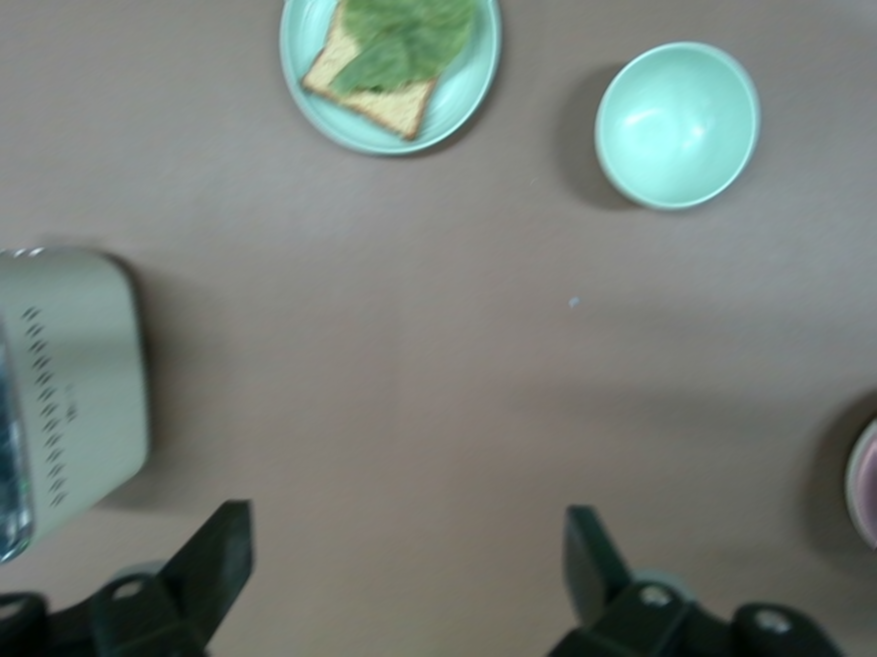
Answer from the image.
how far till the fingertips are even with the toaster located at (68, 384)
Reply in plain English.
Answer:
About 28.7 centimeters along the axis.
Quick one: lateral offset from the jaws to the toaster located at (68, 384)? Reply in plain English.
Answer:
Estimate: 31.0 centimeters to the left.
